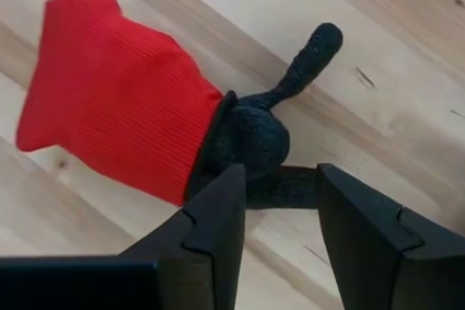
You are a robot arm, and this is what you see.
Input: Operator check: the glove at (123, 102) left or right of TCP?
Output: left
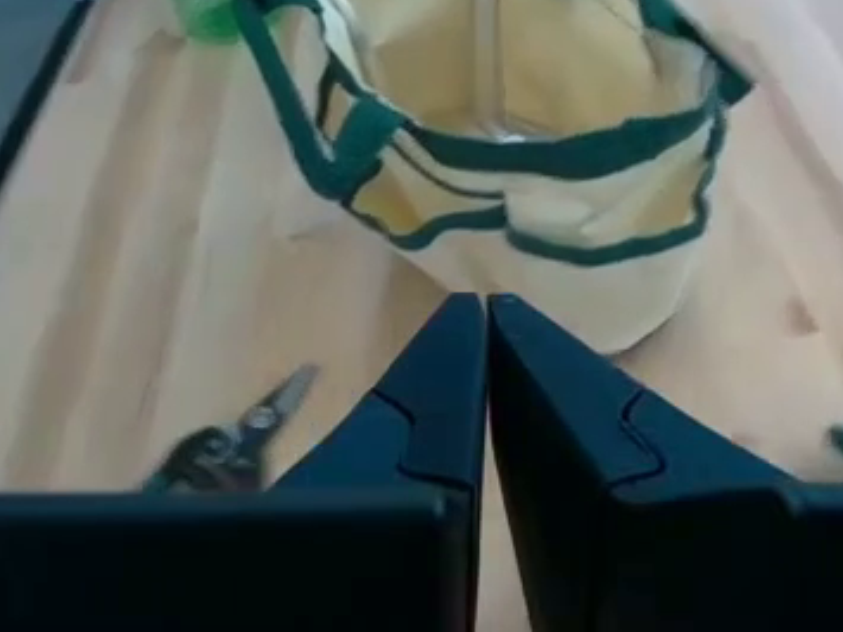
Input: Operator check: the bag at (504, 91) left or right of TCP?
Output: right
